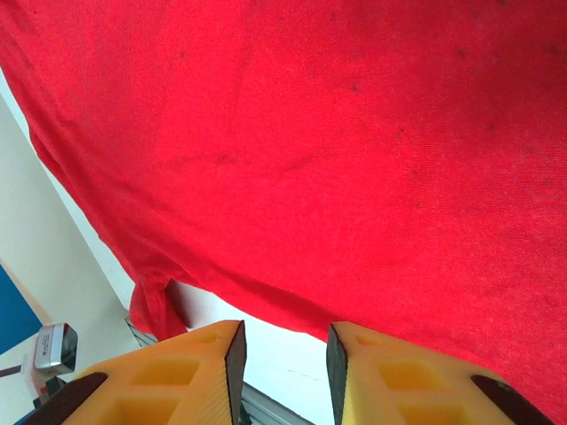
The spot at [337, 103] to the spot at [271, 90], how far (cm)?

3.7 cm

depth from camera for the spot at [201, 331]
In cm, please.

It's roughly 8.2 cm from the lens.

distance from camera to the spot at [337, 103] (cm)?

About 14.5 cm.

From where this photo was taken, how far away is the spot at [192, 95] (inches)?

The spot at [192, 95] sits about 8.1 in away.

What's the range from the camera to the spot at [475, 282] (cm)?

14.2 cm from the camera.

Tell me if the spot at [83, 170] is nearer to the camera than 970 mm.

Yes.

